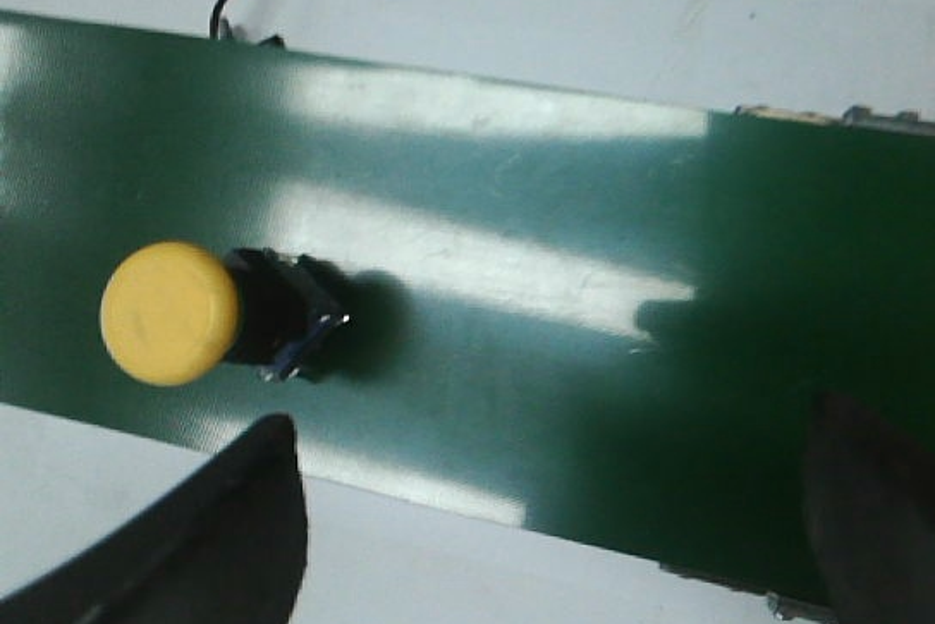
Seen from the camera, the glossy green conveyor belt lies at a depth of 273 millimetres.
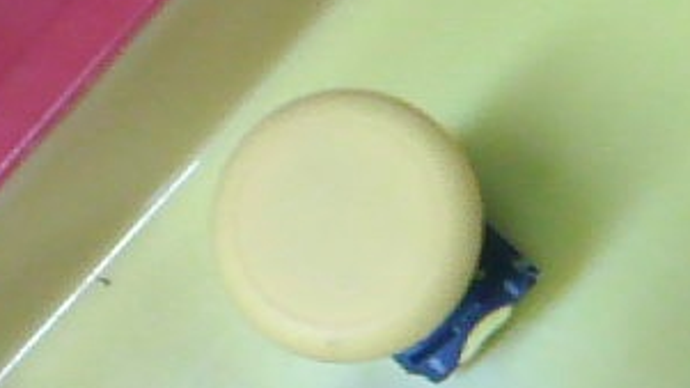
Seen from the camera, the round yellow plastic button at (x=347, y=230) lies at a depth of 158 millimetres.
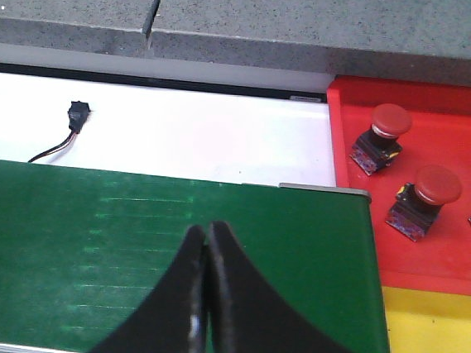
Seen from the camera, the glossy green conveyor belt lies at a depth of 318 millimetres.
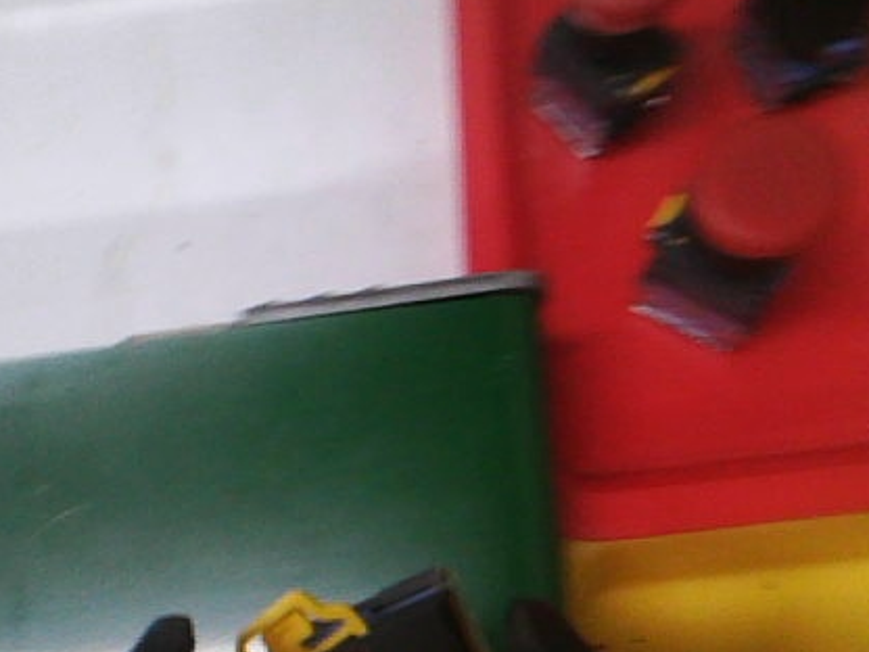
Seen from the camera, the yellow tray at (x=782, y=638) lies at a depth of 301 millimetres.
